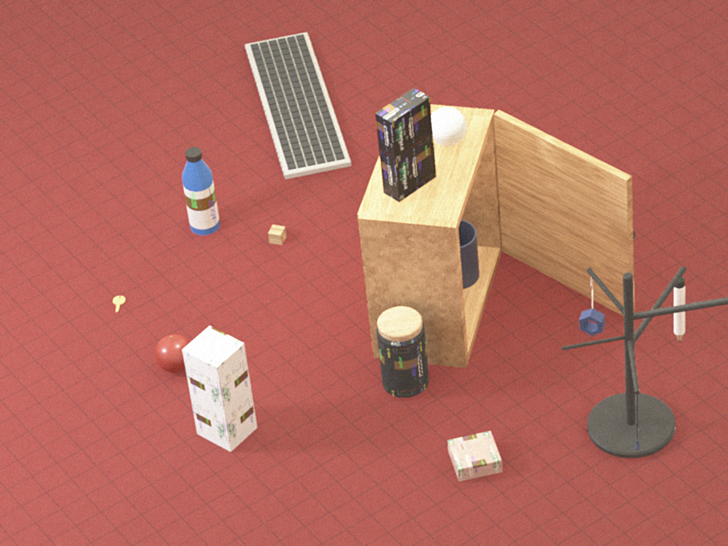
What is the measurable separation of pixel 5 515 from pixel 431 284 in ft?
2.691

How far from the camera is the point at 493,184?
184.62 inches

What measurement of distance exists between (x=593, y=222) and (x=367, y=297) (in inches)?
16.30

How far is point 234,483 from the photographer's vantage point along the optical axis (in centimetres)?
442.7

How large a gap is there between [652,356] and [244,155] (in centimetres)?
96.9

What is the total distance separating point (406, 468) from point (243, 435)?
0.293 metres

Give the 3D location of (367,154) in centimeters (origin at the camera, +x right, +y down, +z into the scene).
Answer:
(0.6, -22.8, 505.0)

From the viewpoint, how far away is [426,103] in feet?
14.299

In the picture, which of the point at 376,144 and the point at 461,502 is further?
the point at 376,144

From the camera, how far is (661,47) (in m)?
5.222

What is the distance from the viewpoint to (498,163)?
15.294ft

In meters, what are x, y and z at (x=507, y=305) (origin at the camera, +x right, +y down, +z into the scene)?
(0.258, 0.058, 4.699)

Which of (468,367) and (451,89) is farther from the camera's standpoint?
(451,89)

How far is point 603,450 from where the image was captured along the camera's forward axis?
14.445 feet

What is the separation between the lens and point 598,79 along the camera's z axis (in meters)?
5.164

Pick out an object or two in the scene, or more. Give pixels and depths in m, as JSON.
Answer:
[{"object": "keyboard", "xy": [297, 106], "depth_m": 5.158}, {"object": "box", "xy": [220, 388], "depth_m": 4.381}]

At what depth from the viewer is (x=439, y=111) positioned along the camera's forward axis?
4.501 m
